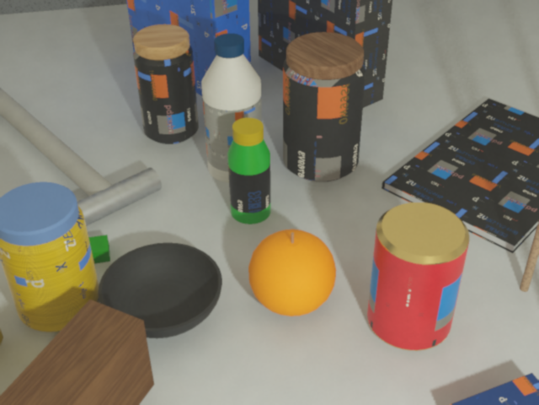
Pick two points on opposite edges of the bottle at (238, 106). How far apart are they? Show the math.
Actual size ~ 5.9 cm
Edge pixels: (204, 109), (260, 105)
Apparent size = sqrt((260 - 204)**2 + (109 - 105)**2) = 56 px
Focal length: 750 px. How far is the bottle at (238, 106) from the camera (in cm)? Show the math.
Distance = focal length * actual size / apparent size = 750 * 5.9 / 56 = 79.0 cm
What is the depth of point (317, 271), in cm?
63.3
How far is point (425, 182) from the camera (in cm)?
80.8
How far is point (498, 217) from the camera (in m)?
0.762
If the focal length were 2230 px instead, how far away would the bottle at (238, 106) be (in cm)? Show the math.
Distance = focal length * actual size / apparent size = 2230 * 5.9 / 56 = 234.9 cm
